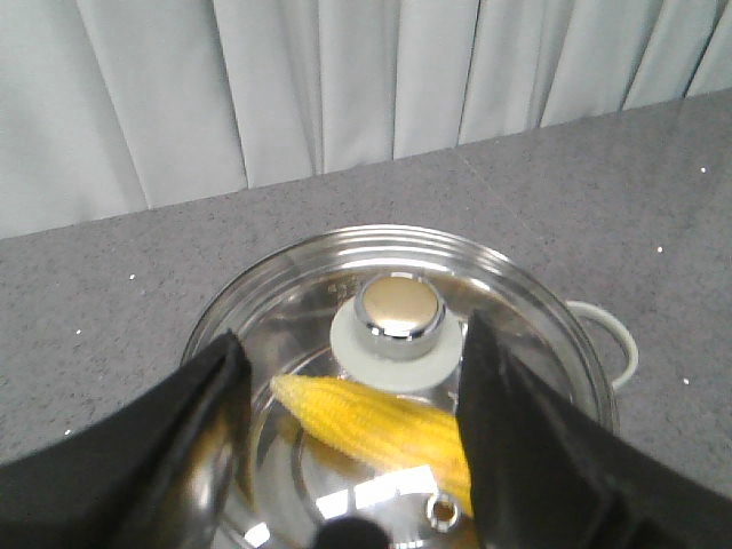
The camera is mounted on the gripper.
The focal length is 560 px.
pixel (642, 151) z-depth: 73.6 cm
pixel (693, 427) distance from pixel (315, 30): 49.5 cm
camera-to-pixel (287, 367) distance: 37.4 cm
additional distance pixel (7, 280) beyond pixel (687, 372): 7.6 cm
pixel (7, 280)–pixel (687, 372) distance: 63.3 cm
